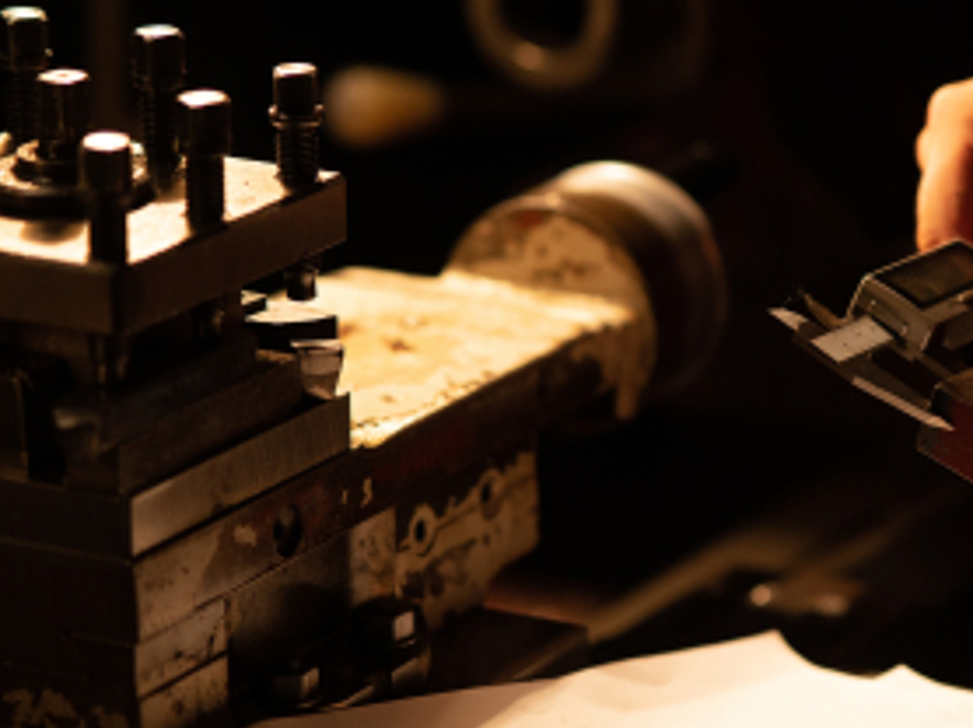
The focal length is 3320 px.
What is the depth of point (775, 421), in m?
1.65
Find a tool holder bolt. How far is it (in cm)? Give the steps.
Pixel: (159, 96)
Edge pixels: (155, 26), (162, 183)
Span in the image = sqrt((162 - 155)^2 + (183 - 26)^2) = 157 px
Actual span: about 5.3 cm
Distance = focal length * actual span / span in the image = 3320 * 5.3 / 157 = 112.1 cm
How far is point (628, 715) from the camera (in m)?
1.22
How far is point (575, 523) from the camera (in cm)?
152.6
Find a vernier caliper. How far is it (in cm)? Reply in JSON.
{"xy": [936, 372], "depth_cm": 114.6}
